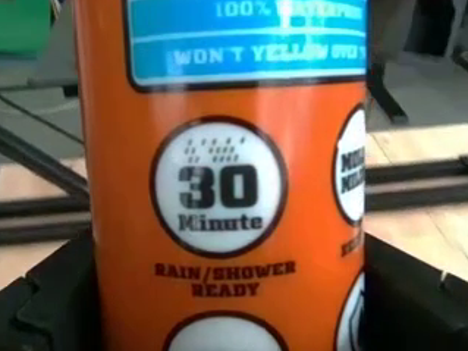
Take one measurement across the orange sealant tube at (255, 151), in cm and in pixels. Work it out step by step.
Physical size ≈ 4.1 cm
Edges: (87, 151), (363, 151)
Size in the image = 363 - 87 = 276 px
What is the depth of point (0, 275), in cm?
57.0
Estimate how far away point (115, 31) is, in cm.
6.4
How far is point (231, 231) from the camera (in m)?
0.06
